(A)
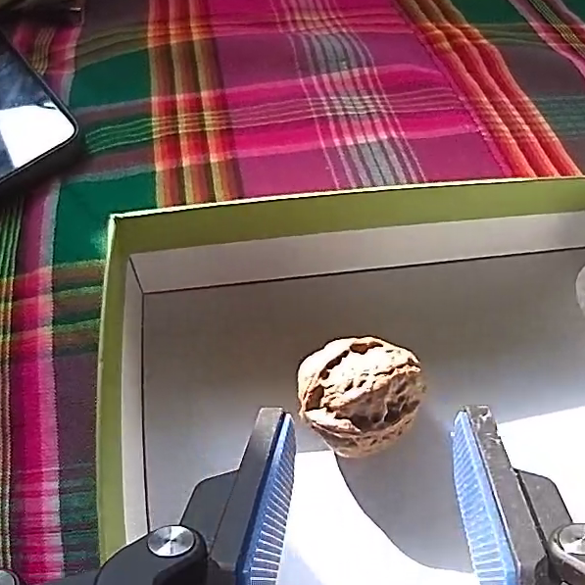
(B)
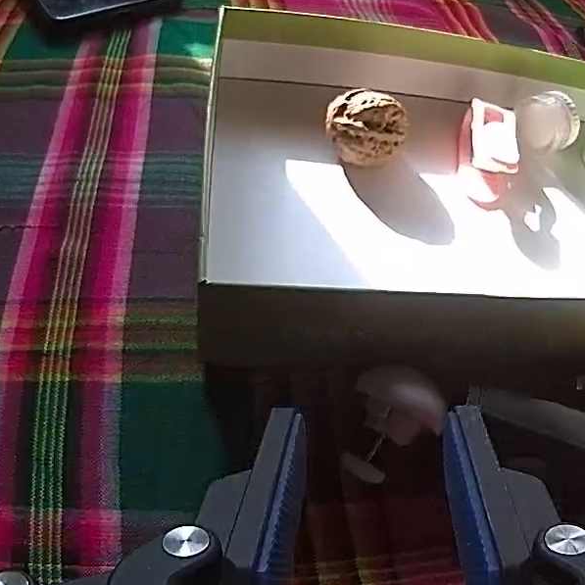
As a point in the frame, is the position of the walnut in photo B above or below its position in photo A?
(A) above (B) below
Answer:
(A)
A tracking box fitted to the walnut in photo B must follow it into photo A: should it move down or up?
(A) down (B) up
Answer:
(A)
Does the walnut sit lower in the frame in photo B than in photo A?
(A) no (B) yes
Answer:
(A)
